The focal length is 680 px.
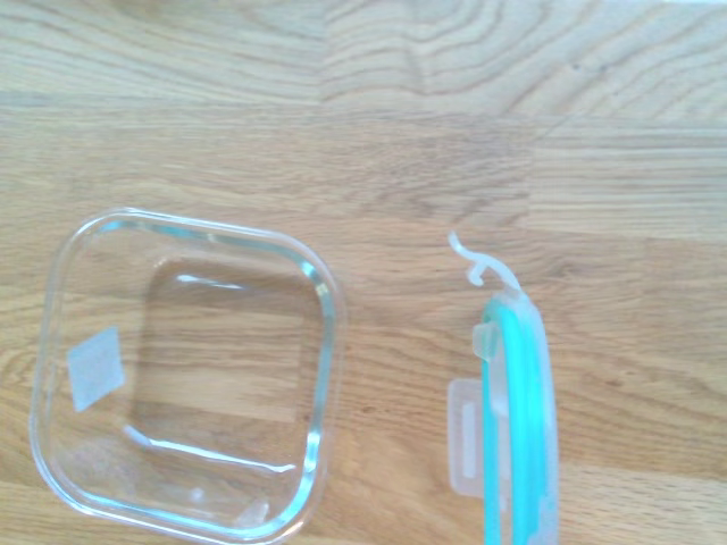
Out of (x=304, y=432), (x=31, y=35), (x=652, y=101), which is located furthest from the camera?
(x=31, y=35)

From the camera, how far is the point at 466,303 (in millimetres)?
310

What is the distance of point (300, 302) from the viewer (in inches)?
12.71

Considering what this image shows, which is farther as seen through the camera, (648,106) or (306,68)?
(306,68)

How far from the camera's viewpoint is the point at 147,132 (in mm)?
339

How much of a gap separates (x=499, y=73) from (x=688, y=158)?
0.089 meters

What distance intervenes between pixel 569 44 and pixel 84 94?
236 mm

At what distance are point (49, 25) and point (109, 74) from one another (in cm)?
4.3

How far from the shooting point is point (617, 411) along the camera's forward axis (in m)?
0.298

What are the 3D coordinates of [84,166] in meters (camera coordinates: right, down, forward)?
(-0.145, -0.056, 0.346)

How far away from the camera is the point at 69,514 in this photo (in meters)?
0.347

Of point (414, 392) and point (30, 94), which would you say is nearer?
point (414, 392)

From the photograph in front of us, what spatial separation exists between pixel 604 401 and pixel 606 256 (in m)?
0.063

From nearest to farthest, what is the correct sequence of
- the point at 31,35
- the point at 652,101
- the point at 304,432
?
1. the point at 652,101
2. the point at 304,432
3. the point at 31,35

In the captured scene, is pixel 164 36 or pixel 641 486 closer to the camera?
pixel 641 486

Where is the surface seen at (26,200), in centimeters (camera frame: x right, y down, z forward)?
(-17.7, -3.9, 35.2)

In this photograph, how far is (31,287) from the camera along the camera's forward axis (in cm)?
35.1

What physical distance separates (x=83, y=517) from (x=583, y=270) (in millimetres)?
272

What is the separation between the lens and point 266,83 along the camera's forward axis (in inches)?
12.88

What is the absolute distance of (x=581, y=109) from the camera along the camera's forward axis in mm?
301

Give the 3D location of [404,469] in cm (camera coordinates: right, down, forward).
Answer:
(1.5, 8.9, 31.5)

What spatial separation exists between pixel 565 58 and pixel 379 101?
8.4cm

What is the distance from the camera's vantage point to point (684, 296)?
292mm
